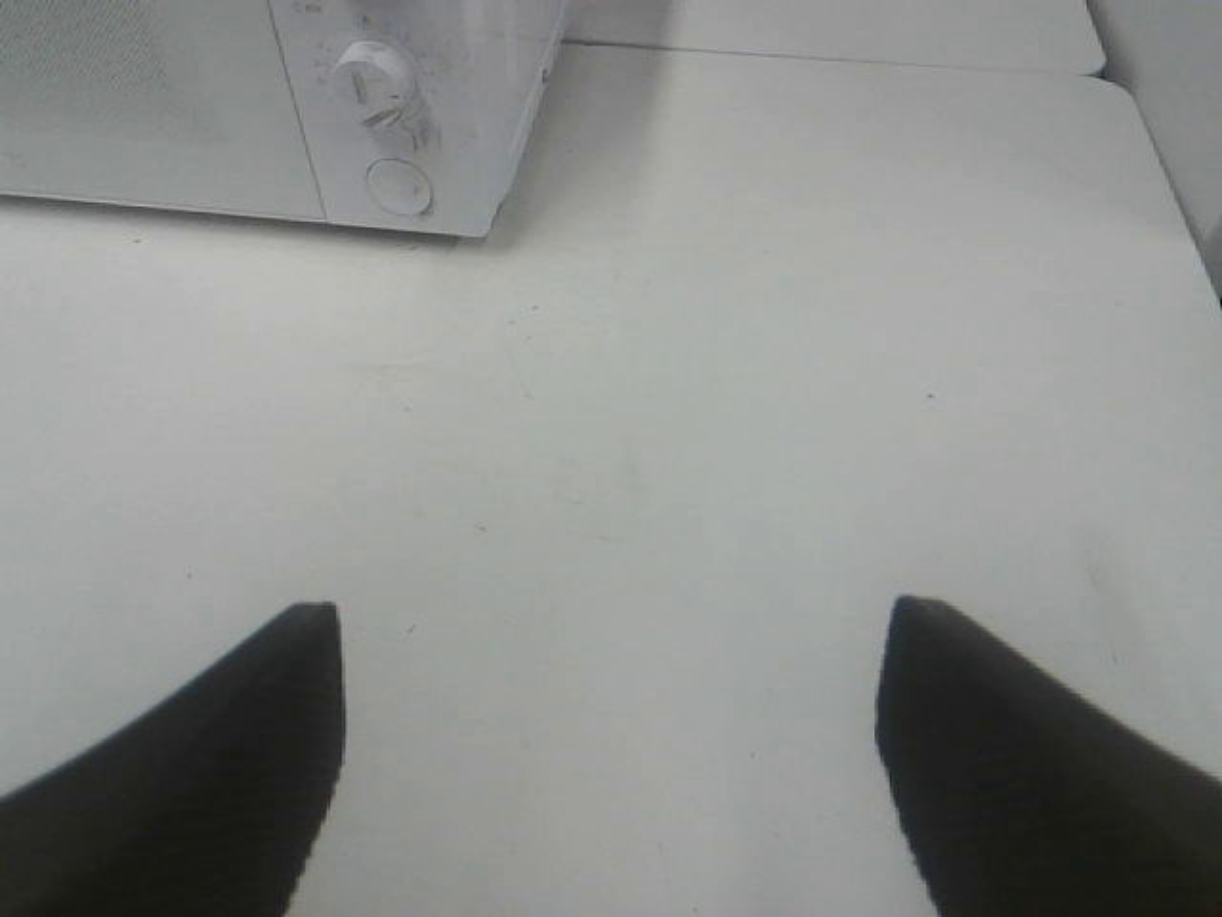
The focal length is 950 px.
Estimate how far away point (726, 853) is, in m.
0.335
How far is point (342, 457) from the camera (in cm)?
44.9
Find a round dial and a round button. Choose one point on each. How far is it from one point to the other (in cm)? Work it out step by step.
Round dial: pixel (375, 75), depth: about 44.0 cm
Round button: pixel (401, 190), depth: about 50.7 cm
Offset in the image plane: about 3.6 cm
Depth offset = 50.7 - 44.0 = 6.7 cm
Distance = sqrt(offset in the image plane^2 + depth offset^2) = sqrt(3.6^2 + 6.7^2) = 7.6 cm
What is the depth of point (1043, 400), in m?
0.473
